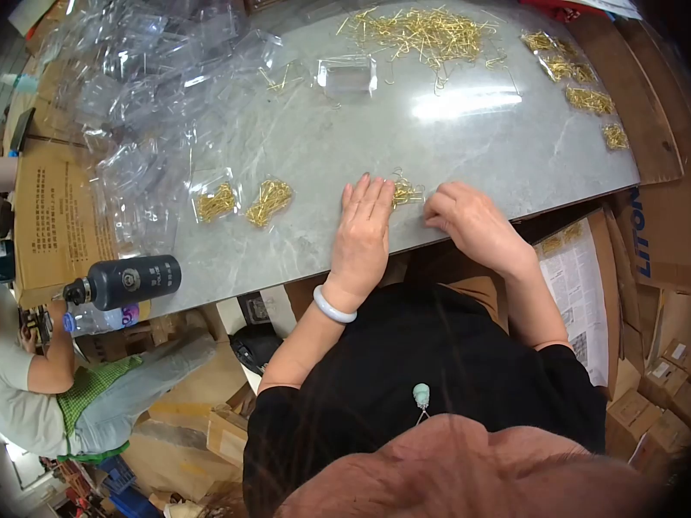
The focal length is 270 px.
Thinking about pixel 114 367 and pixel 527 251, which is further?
pixel 114 367

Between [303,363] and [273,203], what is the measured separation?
0.720 feet

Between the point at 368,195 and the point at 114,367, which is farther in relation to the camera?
the point at 114,367

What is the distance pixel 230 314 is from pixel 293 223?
1.524 ft

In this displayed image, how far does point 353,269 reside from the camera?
0.310 m

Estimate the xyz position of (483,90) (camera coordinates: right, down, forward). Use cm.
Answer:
(22.1, -26.5, 31.5)

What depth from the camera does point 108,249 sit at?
0.341 metres

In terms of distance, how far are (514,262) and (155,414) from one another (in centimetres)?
216.6

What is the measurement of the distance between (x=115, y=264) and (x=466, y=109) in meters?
0.550

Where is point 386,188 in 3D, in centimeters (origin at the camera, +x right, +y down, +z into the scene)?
(5.2, -8.9, 32.2)

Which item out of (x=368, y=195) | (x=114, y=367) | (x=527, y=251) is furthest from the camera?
(x=114, y=367)

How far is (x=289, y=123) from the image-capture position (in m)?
0.354

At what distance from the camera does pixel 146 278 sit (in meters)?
0.313

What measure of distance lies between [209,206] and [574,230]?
816 millimetres

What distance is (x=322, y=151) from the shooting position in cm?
35.3

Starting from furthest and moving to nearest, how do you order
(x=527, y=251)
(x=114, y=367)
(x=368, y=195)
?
1. (x=114, y=367)
2. (x=368, y=195)
3. (x=527, y=251)

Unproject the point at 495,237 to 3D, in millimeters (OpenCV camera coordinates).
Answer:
(162, -24, 254)

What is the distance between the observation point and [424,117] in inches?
13.03

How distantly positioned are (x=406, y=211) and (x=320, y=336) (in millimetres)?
198

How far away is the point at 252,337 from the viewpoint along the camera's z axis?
65.6 centimetres

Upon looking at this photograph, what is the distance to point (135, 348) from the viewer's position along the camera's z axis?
1.053m

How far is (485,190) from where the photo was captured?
0.328 m
